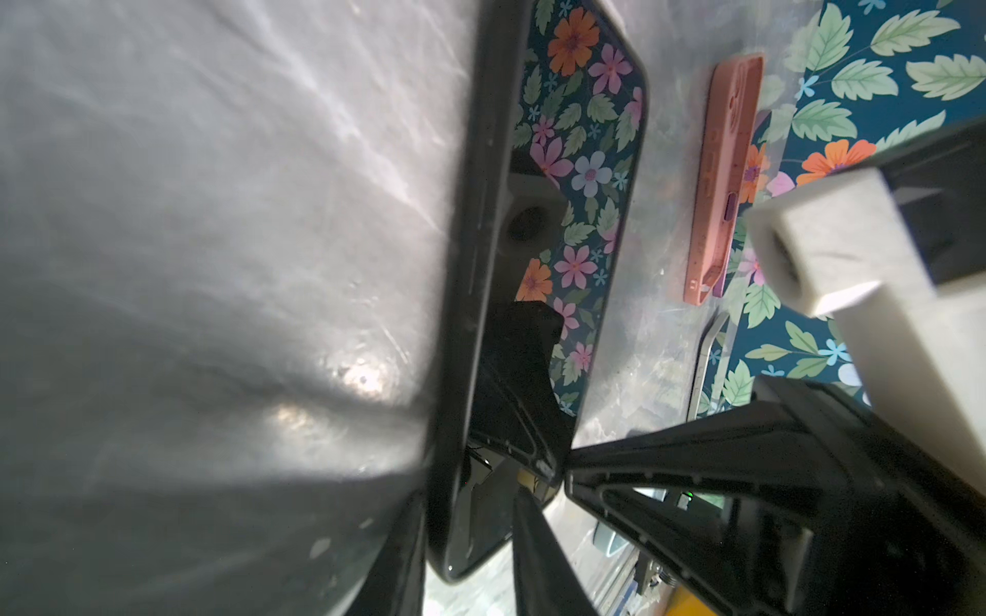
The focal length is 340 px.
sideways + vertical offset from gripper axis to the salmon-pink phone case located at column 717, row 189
right: 17.3 centimetres, up: 5.2 centimetres
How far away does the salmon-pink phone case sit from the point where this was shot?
23.9 centimetres
